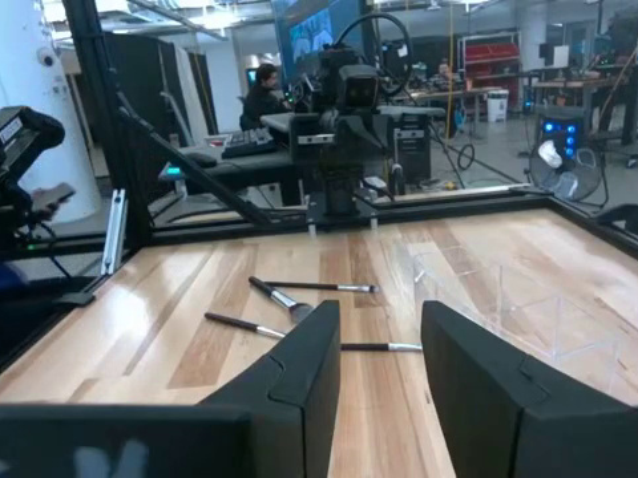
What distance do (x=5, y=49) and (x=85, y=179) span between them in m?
1.104

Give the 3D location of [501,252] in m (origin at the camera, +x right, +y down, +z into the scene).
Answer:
(0.247, 0.019, 0.569)

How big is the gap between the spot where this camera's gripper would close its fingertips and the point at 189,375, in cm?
34.0

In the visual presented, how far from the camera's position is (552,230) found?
2.047 ft

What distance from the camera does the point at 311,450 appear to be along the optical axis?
6.4 centimetres

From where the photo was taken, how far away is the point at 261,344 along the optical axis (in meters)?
0.435

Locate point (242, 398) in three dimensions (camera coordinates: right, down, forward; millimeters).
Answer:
(-11, 22, 60)

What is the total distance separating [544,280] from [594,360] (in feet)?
0.489

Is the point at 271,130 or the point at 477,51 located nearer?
the point at 271,130

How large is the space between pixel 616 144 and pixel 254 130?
3.718 m

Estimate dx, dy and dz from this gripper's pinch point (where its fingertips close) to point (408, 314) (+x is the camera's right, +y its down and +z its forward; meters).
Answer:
(0.080, 0.061, 0.347)

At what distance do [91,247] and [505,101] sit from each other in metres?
4.183

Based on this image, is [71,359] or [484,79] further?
[484,79]

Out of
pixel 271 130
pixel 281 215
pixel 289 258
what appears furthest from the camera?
pixel 271 130

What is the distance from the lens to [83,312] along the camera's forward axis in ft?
1.797

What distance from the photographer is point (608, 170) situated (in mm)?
3731

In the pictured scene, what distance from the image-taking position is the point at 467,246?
0.608 meters

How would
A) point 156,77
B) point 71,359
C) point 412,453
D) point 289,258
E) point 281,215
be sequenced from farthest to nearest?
point 156,77 → point 281,215 → point 289,258 → point 71,359 → point 412,453

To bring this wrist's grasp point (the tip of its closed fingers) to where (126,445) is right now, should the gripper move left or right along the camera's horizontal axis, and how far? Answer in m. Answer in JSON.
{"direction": "left", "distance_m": 0.032}

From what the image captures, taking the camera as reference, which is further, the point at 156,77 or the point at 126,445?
the point at 156,77

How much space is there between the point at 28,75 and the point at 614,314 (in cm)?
429.3

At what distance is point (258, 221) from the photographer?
2.461ft

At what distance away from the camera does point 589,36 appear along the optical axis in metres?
3.737

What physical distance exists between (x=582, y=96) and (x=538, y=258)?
4053 millimetres

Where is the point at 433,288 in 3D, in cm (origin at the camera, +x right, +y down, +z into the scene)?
(13.5, 5.8, 50.0)

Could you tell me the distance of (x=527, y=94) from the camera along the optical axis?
3961mm

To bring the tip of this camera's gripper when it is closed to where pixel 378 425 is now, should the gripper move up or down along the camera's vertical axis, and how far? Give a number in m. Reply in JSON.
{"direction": "down", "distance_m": 0.119}
